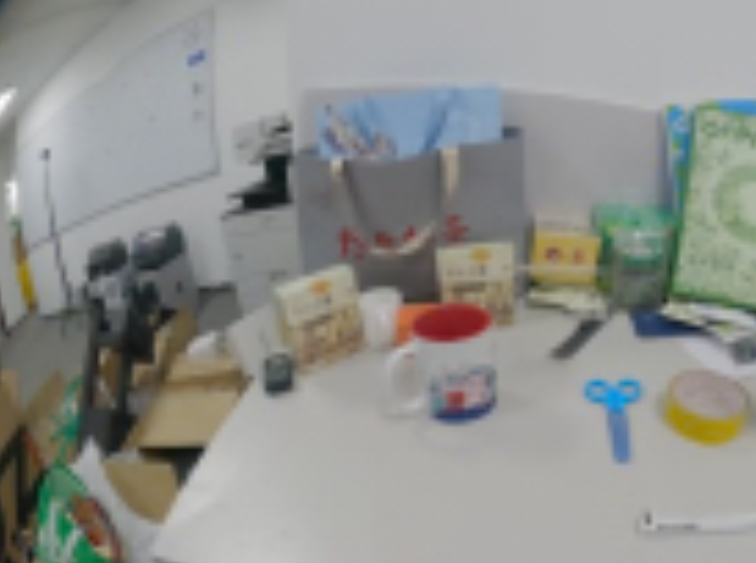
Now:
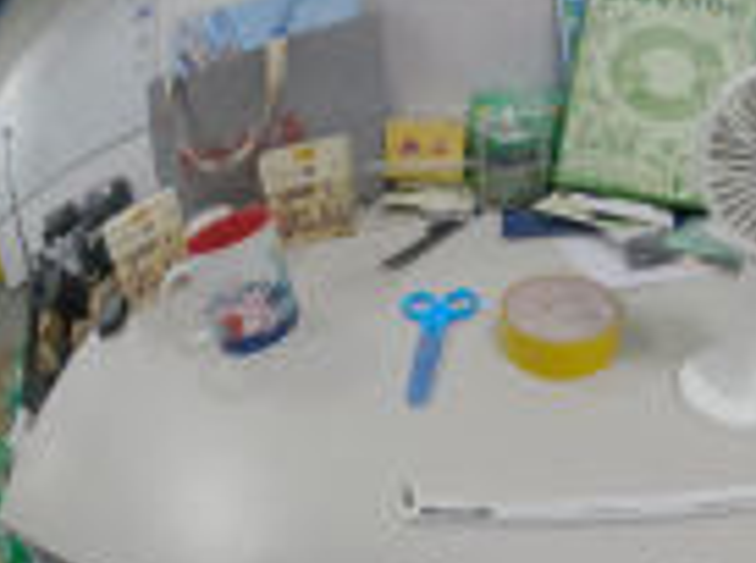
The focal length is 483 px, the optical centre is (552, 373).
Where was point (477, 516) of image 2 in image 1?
[687, 529]
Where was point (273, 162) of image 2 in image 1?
[449, 259]
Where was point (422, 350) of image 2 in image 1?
[613, 424]
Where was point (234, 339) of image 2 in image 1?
[453, 409]
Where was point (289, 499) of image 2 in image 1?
[548, 527]
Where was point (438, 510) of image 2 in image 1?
[664, 526]
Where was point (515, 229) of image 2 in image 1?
[646, 329]
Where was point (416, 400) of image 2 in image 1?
[621, 458]
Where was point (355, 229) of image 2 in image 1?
[513, 320]
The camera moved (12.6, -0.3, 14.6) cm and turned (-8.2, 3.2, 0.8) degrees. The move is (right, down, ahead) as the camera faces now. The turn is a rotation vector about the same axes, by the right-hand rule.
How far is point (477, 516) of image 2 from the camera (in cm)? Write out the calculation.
Match in image 1: (687, 529)
Lens distortion: too large to triangulate
Estimated depth ≈ 23.3 cm
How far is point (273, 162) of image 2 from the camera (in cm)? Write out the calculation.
Match in image 1: (449, 259)
Lens distortion: too large to triangulate
Estimated depth ≈ 40.0 cm
